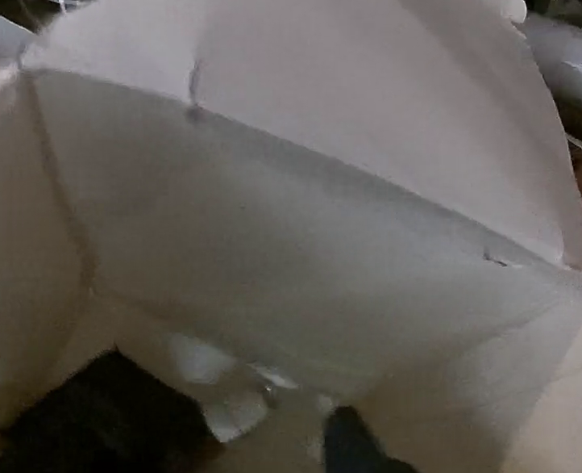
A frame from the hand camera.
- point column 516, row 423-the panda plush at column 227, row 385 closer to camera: point column 516, row 423
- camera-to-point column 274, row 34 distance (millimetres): 109
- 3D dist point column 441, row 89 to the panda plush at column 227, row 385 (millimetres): 127
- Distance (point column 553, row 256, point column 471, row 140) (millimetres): 32
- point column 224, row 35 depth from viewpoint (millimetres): 106
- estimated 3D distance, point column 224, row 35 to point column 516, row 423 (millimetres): 117
